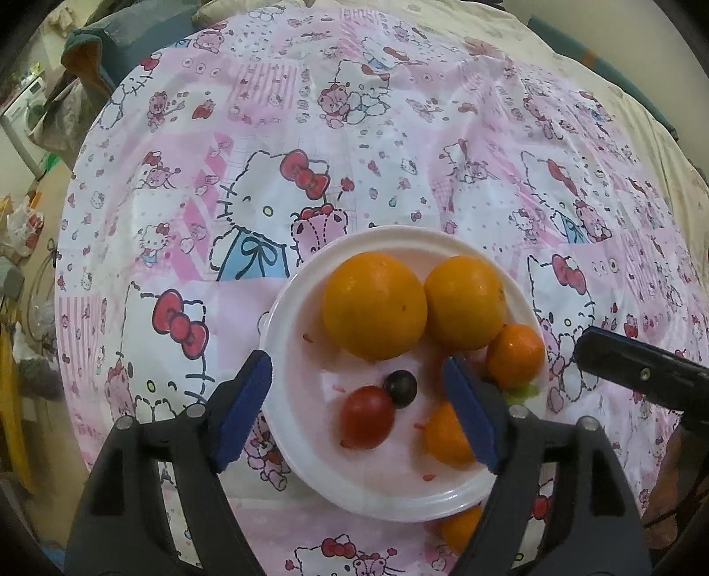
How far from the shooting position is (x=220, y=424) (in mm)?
65

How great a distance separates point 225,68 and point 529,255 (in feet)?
1.374

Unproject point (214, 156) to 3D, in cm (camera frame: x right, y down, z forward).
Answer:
(-13.5, -12.2, 21.5)

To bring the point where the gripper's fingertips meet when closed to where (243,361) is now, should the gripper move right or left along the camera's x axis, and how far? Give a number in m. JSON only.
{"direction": "left", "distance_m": 0.070}

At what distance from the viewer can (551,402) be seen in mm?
166

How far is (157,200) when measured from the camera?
0.175m

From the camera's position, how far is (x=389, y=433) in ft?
0.471

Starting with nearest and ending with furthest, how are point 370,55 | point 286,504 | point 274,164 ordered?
1. point 286,504
2. point 274,164
3. point 370,55

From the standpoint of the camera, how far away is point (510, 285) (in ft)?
0.620

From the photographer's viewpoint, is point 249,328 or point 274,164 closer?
point 249,328

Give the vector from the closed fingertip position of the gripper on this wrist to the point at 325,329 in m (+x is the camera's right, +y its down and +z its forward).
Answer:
(-0.020, -0.006, 0.043)

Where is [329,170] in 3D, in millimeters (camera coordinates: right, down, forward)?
(-23, -99, 223)

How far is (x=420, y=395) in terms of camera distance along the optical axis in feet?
0.554

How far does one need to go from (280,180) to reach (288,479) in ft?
0.732

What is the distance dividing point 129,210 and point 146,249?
59 mm

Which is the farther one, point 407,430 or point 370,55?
point 370,55

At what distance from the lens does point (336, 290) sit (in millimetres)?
143

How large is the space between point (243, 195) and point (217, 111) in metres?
0.135

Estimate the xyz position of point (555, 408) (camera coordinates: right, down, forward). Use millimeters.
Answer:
(164, 102, 163)

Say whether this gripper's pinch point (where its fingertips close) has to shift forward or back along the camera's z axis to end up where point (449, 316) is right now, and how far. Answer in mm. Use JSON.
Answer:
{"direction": "forward", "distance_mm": 24}

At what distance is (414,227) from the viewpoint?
0.196 metres

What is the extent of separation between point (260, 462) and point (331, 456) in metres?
0.043

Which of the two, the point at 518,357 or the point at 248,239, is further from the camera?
the point at 248,239

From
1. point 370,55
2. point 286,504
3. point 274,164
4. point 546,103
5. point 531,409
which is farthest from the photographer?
point 546,103

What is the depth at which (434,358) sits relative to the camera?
0.583ft

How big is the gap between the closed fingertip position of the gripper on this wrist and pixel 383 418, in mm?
46

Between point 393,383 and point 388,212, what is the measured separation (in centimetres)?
13.1
